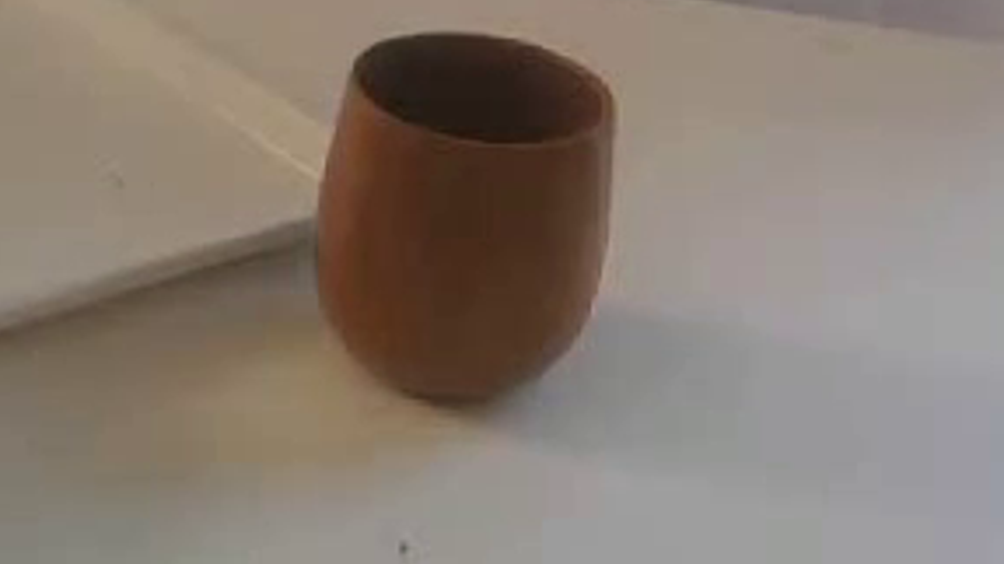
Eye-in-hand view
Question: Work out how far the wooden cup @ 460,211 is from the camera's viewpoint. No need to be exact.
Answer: approx. 40 centimeters

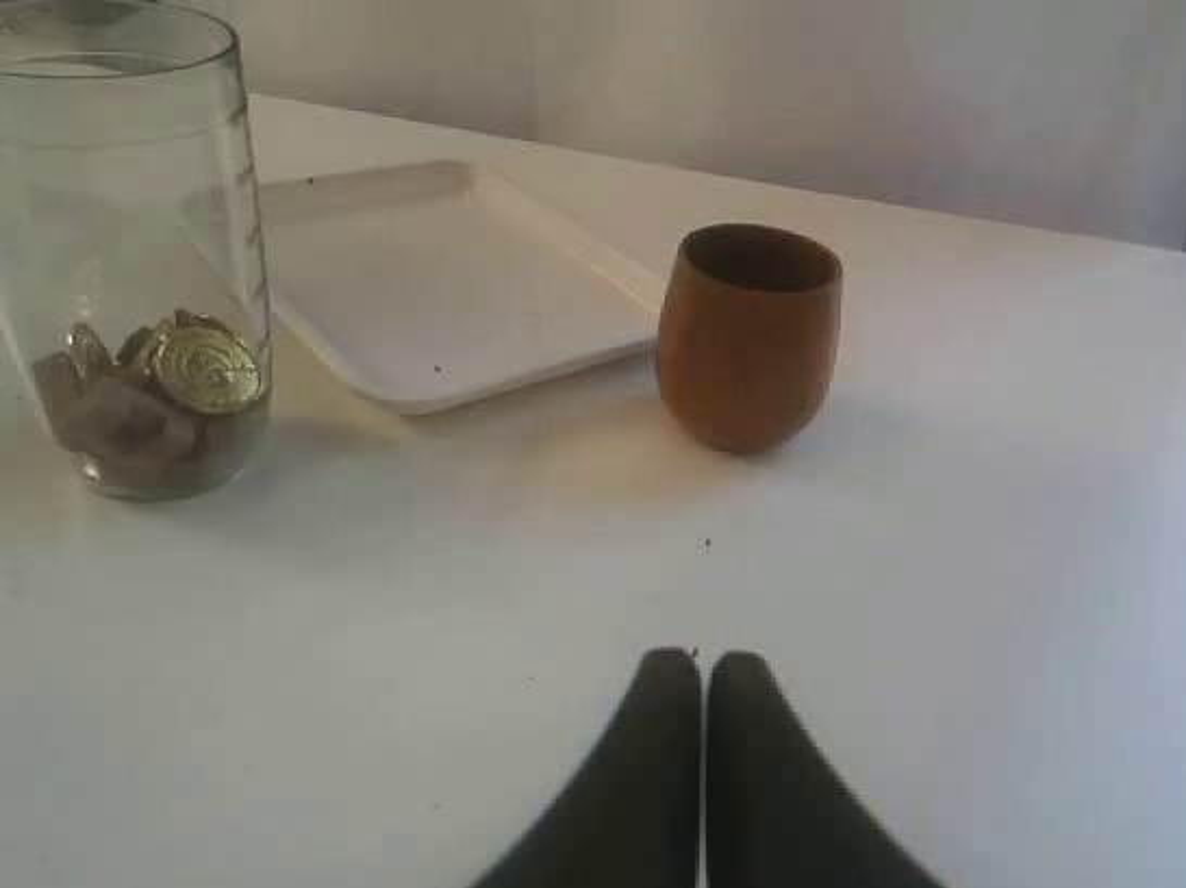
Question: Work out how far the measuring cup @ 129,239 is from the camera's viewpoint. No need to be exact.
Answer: approx. 32 centimeters

